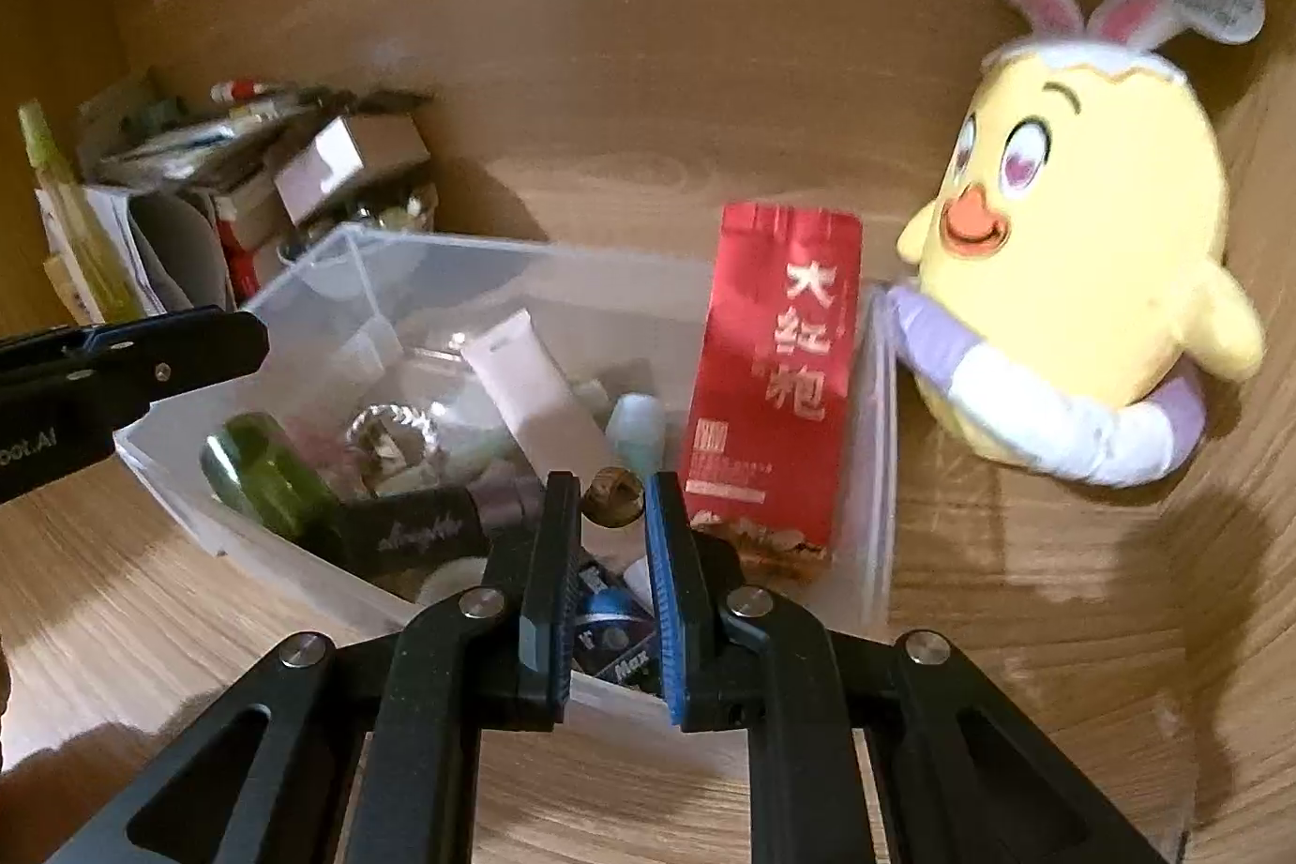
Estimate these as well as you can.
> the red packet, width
The red packet is approximately 5.4 cm in width.
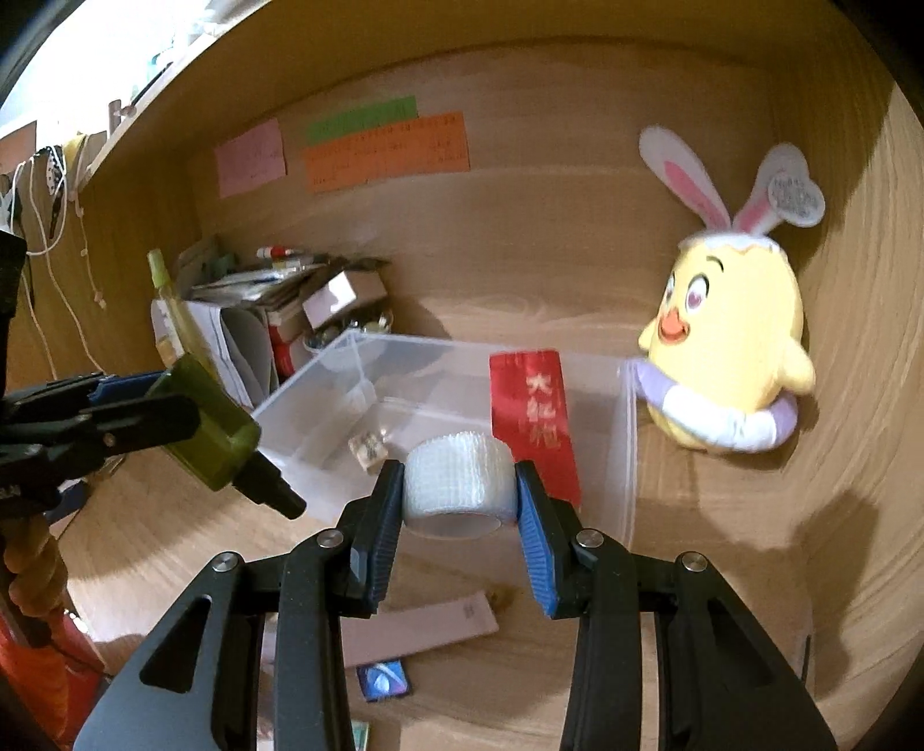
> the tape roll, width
The tape roll is approximately 3.4 cm in width.
